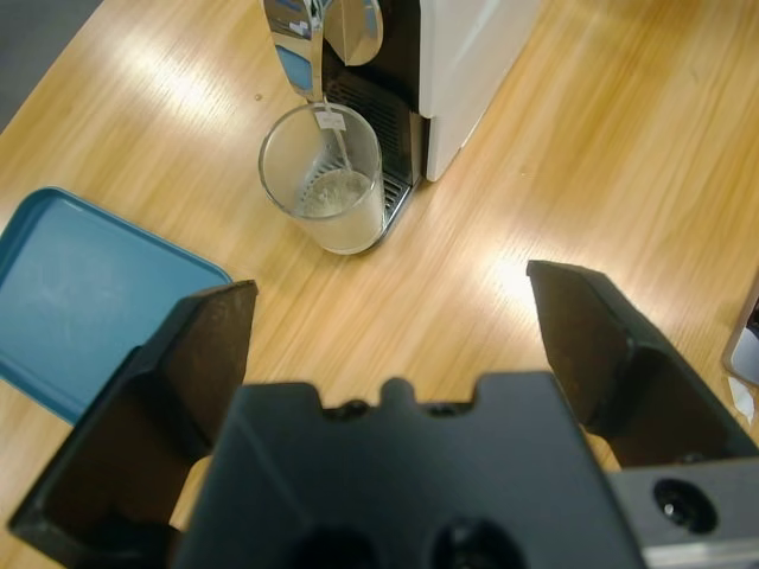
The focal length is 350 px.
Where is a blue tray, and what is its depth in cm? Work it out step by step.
Position in the image: (90, 283)
Opposite edges: (25, 393), (135, 227)
Size in pixels = √((135 − 25)² + (393 − 227)²) = 199 px
Physical size ≈ 17.7 cm
Depth = focal length × physical size ÷ size in pixels = 350 × 17.7 ÷ 199 = 31.1 cm
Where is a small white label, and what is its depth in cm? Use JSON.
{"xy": [327, 119], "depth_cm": 21.1}
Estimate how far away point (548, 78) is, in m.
0.320
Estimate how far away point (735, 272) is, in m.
0.286
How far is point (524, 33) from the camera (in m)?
0.293
